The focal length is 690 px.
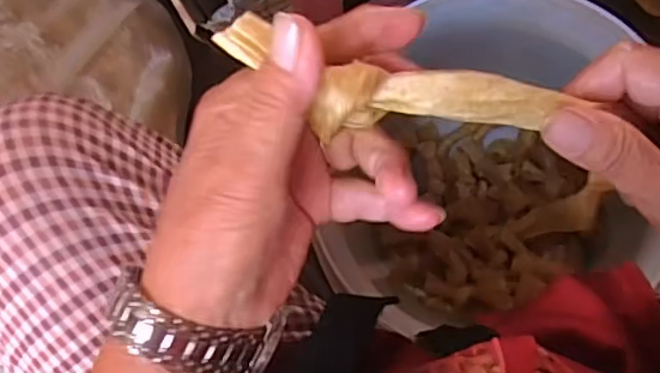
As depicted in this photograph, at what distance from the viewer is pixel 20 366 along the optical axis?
352 mm

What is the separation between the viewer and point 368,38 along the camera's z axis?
0.255 meters

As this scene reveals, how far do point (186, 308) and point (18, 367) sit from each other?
0.542ft

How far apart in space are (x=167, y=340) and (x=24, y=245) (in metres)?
0.134

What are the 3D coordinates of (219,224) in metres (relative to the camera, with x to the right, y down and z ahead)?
(-0.037, 0.013, 0.230)

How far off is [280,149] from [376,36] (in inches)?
2.41

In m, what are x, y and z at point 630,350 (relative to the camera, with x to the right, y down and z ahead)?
(0.149, 0.081, 0.337)

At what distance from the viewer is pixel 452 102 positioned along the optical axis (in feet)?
0.834

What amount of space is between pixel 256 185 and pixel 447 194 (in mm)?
467

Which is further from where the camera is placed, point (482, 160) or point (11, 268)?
point (482, 160)

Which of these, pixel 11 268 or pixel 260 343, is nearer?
pixel 260 343

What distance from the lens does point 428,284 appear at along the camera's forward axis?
0.623 metres

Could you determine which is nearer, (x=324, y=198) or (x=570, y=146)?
(x=570, y=146)

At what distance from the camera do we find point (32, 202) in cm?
33.7

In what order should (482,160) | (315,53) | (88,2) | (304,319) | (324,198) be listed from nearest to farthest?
(315,53) < (324,198) < (304,319) < (88,2) < (482,160)

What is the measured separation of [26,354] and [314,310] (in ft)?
0.498

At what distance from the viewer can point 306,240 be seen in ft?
0.932

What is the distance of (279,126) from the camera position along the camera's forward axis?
0.738 feet

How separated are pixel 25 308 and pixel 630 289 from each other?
0.329 metres

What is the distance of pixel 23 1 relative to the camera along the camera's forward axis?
0.592 meters

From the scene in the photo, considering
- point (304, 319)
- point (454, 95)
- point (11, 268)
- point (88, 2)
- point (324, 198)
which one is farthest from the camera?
point (88, 2)

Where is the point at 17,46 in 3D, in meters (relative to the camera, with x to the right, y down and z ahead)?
(-0.241, -0.108, 0.539)

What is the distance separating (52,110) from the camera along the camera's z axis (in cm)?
35.6
